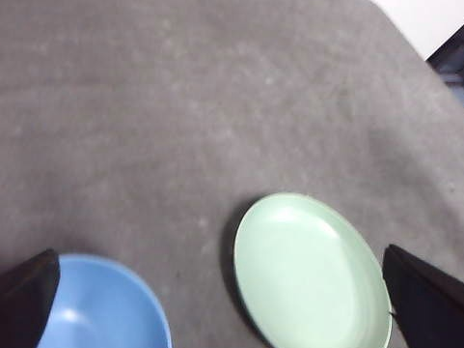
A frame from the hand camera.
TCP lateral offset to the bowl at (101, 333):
Left by 0.099 meters.
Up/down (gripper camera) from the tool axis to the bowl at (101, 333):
Down.
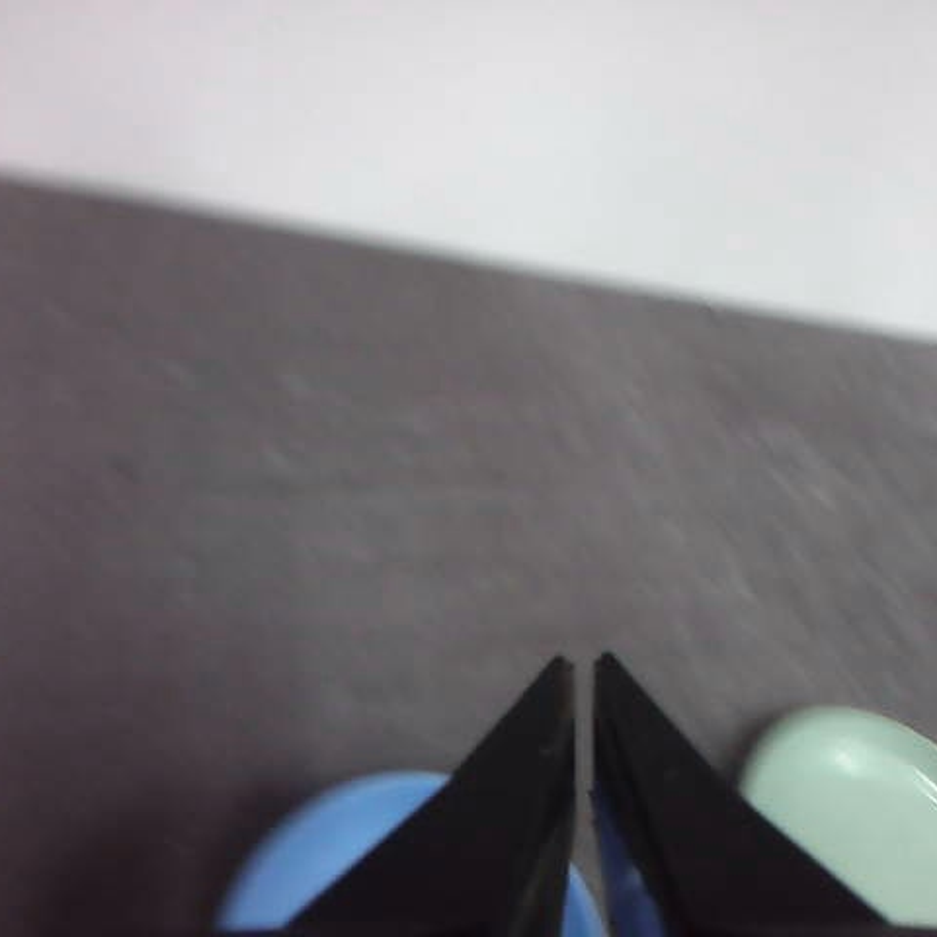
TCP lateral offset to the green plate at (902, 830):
Right by 0.175 meters.
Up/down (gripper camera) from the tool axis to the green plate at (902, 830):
Down.
